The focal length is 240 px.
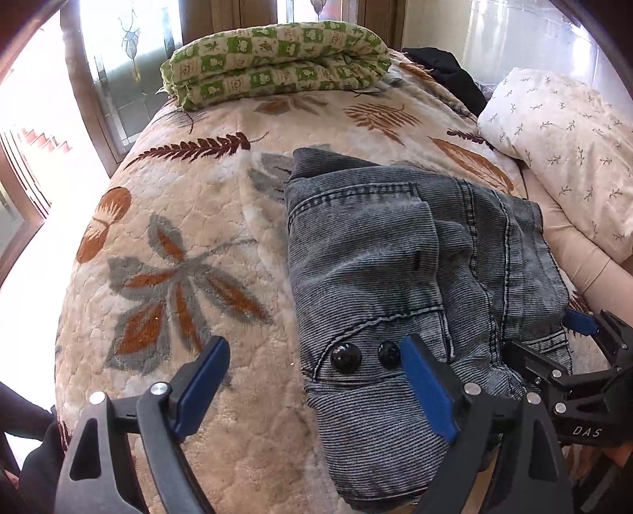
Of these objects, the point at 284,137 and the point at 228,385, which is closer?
the point at 228,385

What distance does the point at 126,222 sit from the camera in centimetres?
19.9

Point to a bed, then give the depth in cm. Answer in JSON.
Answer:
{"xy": [166, 245], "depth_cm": 18.3}

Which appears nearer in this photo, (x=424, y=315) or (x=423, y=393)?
(x=423, y=393)

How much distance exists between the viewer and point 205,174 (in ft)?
0.769

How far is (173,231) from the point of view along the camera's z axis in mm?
192

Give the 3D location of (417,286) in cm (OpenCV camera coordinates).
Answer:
(5.5, 0.8, 11.9)

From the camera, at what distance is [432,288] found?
0.117m

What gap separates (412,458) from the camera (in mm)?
74

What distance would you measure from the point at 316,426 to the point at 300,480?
0.036 m

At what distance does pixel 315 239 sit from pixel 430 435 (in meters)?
0.121

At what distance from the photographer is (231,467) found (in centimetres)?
9.9

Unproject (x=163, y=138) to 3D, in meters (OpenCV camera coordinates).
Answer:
(-0.245, -0.219, 0.300)

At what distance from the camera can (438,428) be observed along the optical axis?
0.059m

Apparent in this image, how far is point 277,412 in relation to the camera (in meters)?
0.123

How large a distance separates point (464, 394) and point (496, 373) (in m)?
0.063

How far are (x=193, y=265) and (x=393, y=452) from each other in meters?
0.179

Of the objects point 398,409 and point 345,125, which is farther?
point 345,125
